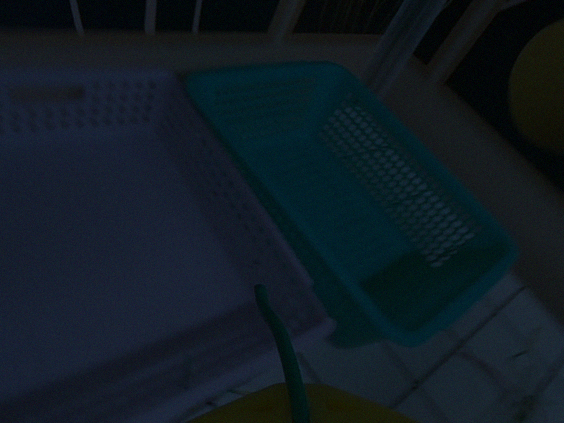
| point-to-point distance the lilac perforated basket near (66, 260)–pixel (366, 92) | 41.7 cm |
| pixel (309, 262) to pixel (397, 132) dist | 25.4 cm |
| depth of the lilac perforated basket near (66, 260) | 40.5 cm |
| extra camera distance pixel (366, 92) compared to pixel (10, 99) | 17.7 cm |
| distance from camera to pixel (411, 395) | 45.5 cm |
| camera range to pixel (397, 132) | 58.8 cm |
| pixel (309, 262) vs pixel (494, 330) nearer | pixel (309, 262) |
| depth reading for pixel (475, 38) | 68.6 cm |
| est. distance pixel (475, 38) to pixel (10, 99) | 61.8 cm |
